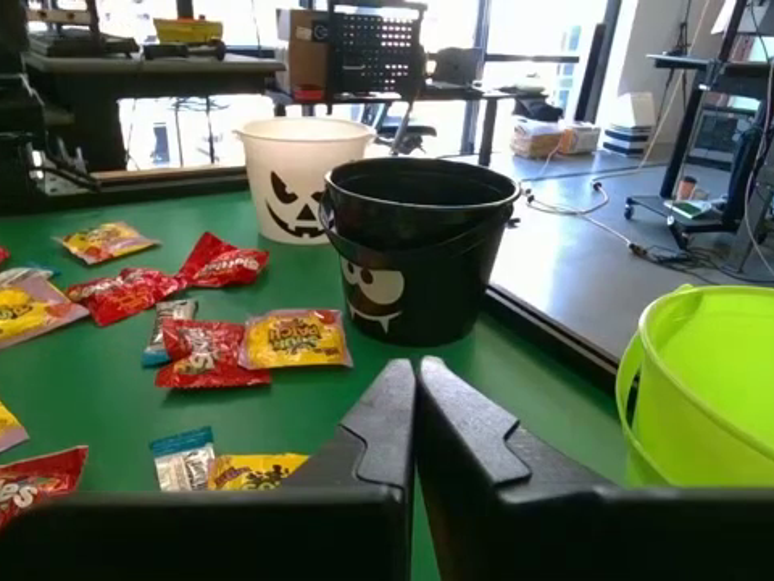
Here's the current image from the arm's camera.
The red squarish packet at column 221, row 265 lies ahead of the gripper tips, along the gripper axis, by 37 cm.
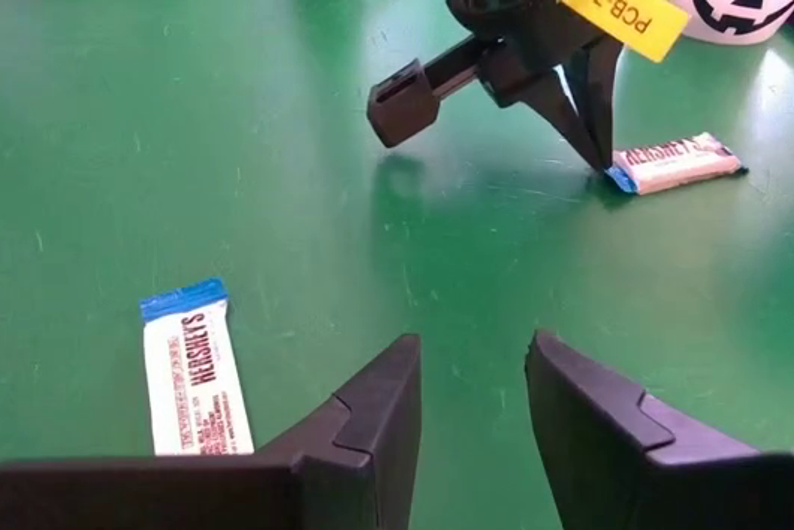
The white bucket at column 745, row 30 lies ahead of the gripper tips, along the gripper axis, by 30 cm.
